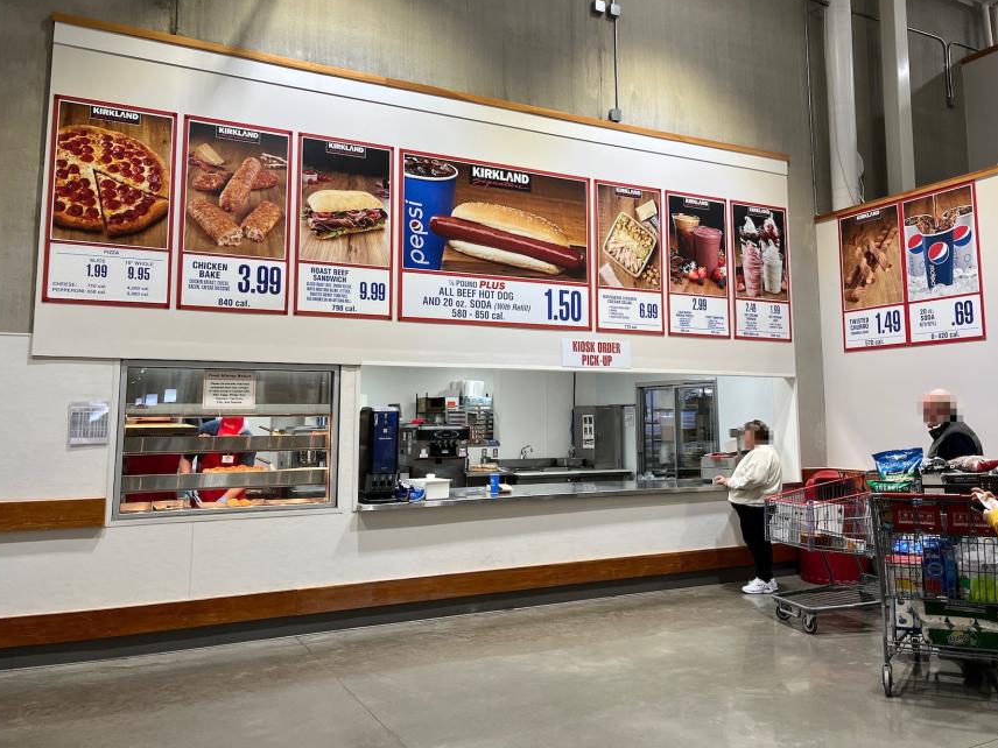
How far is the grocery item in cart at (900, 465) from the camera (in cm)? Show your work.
Opposite edges: (874, 464), (923, 458)
Actual size ≈ 32.8 cm
Size in pixels = √((923 - 874)² + (464 - 458)²) = 49 px
Focal length ≈ 790 px
Depth = focal length × actual size / size in pixels = 790 × 32.8 / 49 = 528.8 cm
